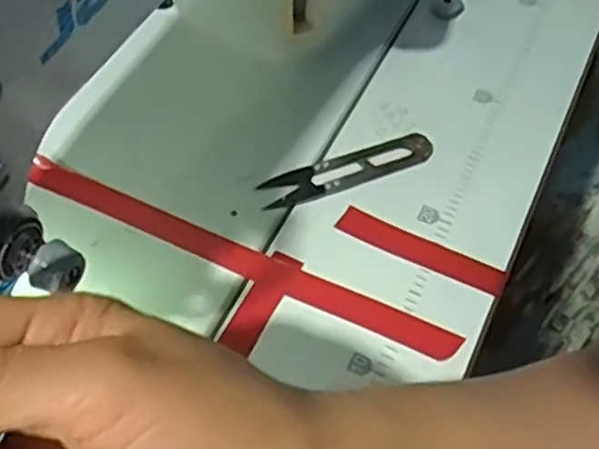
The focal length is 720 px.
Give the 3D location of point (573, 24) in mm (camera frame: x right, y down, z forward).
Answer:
(184, -135, 486)

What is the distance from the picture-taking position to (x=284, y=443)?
188 mm

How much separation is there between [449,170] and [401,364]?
5.00 inches

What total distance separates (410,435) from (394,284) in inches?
6.78

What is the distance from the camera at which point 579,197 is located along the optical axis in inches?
31.75

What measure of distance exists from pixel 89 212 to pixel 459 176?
212 mm

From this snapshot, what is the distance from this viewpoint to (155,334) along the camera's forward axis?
0.194 m

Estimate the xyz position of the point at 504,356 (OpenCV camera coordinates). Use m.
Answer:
(0.314, 0.202, 1.105)

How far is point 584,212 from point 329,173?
0.496m

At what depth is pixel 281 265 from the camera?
38.3 cm

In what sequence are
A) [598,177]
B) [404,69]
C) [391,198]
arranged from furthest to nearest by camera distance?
[598,177], [404,69], [391,198]

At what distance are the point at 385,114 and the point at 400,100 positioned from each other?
0.013 m

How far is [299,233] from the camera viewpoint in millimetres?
394

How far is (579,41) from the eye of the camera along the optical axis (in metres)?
0.477

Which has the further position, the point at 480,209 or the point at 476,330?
the point at 480,209

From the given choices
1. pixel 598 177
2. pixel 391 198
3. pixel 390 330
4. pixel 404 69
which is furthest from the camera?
pixel 598 177

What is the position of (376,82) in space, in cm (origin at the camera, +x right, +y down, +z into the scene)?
(4.9, -9.0, 45.7)

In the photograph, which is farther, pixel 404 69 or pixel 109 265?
pixel 404 69

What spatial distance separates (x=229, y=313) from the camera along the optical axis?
370 mm

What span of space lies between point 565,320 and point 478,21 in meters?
0.578

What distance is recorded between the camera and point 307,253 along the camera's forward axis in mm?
387

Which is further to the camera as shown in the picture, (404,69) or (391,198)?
(404,69)

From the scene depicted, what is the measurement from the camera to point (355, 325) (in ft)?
1.197
